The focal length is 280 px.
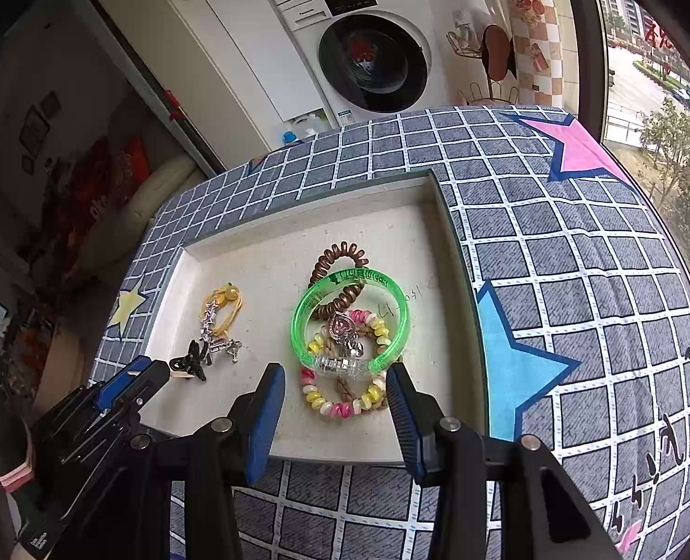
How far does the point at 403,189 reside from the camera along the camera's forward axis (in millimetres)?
234

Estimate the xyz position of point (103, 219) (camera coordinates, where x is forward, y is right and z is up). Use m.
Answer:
(1.224, -1.451, 0.401)

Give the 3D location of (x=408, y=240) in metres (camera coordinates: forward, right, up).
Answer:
(0.222, 0.051, 0.032)

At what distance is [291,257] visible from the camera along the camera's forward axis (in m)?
0.258

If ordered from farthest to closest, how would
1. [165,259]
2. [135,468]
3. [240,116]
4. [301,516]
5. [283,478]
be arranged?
1. [240,116]
2. [165,259]
3. [283,478]
4. [301,516]
5. [135,468]

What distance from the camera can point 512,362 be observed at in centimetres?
14.6

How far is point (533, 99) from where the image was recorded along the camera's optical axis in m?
0.636

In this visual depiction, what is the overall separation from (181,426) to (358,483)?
0.543 ft

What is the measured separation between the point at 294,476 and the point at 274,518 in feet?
0.120

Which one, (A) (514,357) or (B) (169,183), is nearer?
(A) (514,357)

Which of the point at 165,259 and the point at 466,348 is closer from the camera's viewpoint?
the point at 466,348

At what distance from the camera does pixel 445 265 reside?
0.646 feet

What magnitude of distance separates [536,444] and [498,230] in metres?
0.178

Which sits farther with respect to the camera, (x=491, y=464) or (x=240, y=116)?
(x=240, y=116)

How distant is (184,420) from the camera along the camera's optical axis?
0.198m

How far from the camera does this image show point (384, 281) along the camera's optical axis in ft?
0.589

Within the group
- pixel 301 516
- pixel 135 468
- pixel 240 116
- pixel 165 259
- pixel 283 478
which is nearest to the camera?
pixel 135 468

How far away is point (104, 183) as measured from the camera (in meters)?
1.307

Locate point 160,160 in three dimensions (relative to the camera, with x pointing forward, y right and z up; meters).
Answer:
(1.245, -1.018, 0.693)

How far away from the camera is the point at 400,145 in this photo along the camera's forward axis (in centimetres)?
31.3

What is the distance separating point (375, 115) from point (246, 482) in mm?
1396

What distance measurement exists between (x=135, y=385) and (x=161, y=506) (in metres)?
0.130

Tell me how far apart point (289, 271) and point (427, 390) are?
15.5 cm
